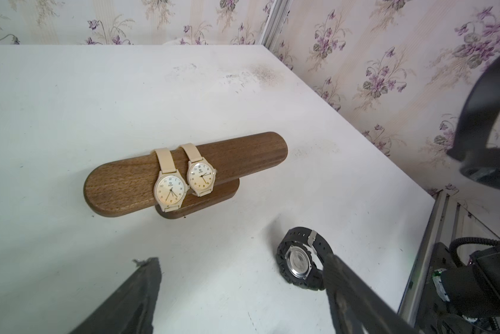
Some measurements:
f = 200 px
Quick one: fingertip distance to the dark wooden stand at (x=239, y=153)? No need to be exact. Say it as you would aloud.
One hundred seventy-nine millimetres.
